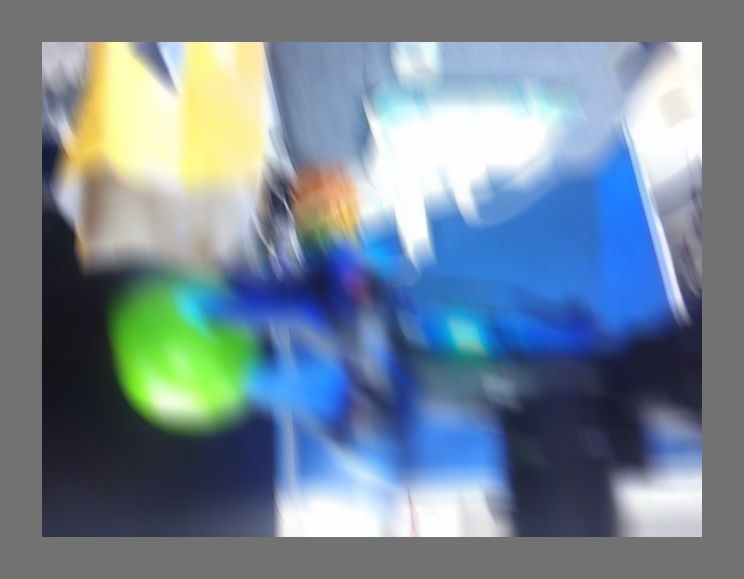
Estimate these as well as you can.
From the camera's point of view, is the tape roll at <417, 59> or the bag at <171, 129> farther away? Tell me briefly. The more distant is the tape roll.
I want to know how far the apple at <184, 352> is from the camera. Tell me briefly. 0.287m.
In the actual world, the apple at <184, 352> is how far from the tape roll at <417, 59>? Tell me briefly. They're about 0.422m apart.
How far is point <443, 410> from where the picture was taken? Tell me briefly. Maybe 0.299m.
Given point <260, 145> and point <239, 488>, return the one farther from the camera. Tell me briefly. I'd go with point <239, 488>.
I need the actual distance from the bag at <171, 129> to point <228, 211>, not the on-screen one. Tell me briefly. My estimate is 0.083m.
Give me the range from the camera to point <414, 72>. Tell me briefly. About 0.587m from the camera.
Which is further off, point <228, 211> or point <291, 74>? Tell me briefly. Point <291, 74> is the farther one.
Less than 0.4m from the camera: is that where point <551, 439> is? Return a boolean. True
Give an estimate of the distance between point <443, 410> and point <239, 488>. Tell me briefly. approx 0.384m
